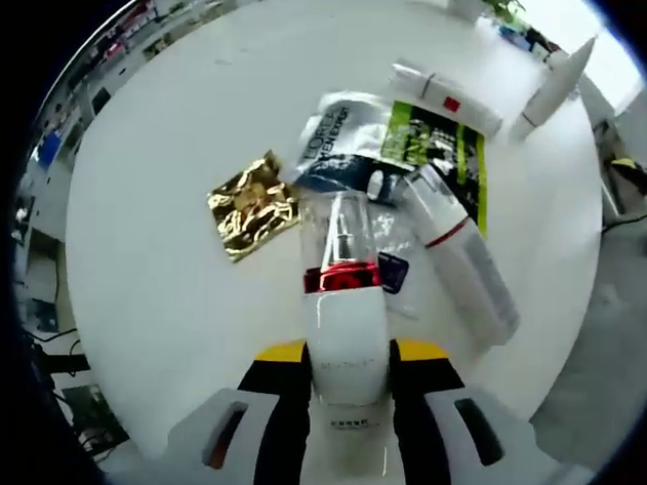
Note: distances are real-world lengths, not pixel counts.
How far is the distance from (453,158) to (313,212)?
0.130 meters

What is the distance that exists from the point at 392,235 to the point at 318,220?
56 mm

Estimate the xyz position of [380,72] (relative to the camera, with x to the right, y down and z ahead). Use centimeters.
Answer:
(5.9, -19.4, 18.4)

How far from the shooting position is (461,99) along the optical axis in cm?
13.9

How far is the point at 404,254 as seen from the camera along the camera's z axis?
133 mm

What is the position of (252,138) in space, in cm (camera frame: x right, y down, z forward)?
(-6.3, -8.9, 16.6)

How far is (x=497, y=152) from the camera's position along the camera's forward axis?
0.497 feet

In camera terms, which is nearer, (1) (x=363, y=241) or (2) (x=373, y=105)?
(1) (x=363, y=241)

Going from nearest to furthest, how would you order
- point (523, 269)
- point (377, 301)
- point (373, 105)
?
point (377, 301)
point (523, 269)
point (373, 105)

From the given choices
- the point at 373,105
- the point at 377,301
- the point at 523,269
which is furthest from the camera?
the point at 373,105

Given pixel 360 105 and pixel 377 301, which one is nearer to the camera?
pixel 377 301

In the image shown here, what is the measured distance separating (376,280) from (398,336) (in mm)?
55

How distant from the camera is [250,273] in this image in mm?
138

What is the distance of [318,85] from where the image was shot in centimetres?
18.1

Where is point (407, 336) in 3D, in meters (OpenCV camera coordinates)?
(0.052, 0.060, 0.121)

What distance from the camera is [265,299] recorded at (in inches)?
5.24

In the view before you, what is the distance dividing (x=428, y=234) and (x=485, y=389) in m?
0.133

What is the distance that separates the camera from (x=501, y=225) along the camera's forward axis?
0.438 feet

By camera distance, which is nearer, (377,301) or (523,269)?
(377,301)

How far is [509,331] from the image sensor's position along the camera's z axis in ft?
0.290

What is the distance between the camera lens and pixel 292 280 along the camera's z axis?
0.443 feet

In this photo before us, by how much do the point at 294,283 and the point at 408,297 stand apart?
0.072 m

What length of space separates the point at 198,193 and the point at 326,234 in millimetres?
125
